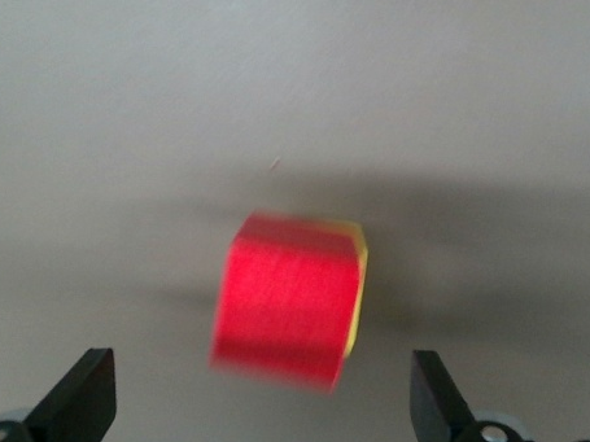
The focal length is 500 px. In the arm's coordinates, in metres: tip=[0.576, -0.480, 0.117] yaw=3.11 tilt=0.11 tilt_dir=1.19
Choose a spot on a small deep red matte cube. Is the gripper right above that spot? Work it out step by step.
Small deep red matte cube: at (293, 281)
Spot straight below the gripper: (271, 321)
Gap right in the picture ≈ 0.009 m
Gap up in the picture ≈ 0.016 m
Picture right, in the arm's axes = (cos(yaw), sin(yaw)) = (cos(3.11), sin(3.11)) = (-1.000, 0.032)
Picture up, in the arm's axes = (-sin(yaw), cos(yaw)) = (-0.032, -1.000)
Move = gap right × picture right + gap up × picture up = 0.009 × (-1.000, 0.032) + 0.016 × (-0.032, -1.000) = (-0.010, -0.016) m
Target = tip + move = (0.576, -0.480) + (-0.010, -0.016) = (0.566, -0.496) m
Length of the move = √((-0.010)² + (-0.016)²) = 0.019 m
Lined up (within 0.02 m)? 0.019 < 0.02, so yes
